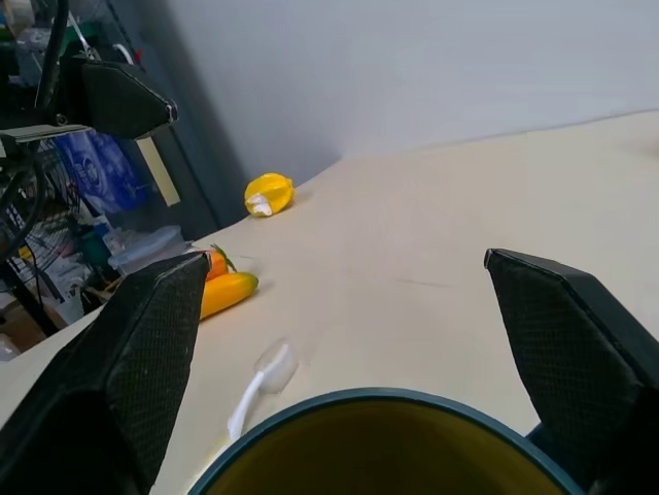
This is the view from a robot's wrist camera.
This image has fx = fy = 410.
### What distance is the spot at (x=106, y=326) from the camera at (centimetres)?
6.4 centimetres

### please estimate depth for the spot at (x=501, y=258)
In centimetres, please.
9.5 centimetres

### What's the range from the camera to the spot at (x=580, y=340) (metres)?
0.067 metres

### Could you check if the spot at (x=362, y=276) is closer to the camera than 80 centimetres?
yes

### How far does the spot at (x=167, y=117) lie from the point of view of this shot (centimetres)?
17.2 centimetres

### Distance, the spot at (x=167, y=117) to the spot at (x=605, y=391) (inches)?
6.9 inches

